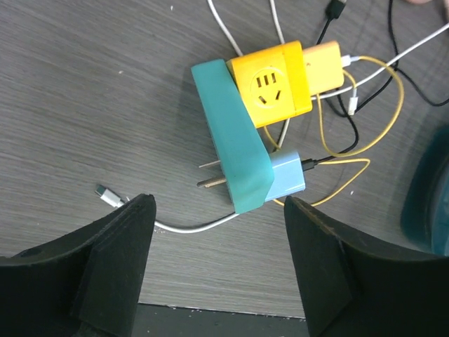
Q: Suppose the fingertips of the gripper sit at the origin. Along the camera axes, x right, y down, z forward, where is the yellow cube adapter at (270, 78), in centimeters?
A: (4.0, -9.1, 7.1)
